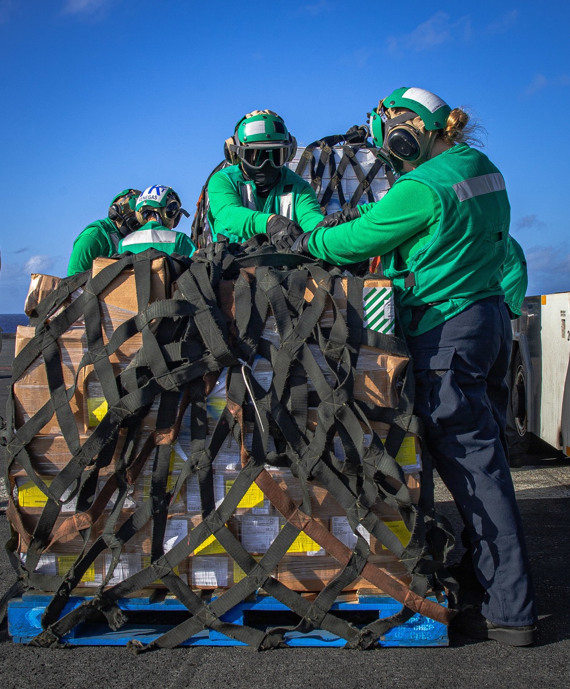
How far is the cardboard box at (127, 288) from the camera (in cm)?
281.6
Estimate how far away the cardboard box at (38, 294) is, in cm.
294.9
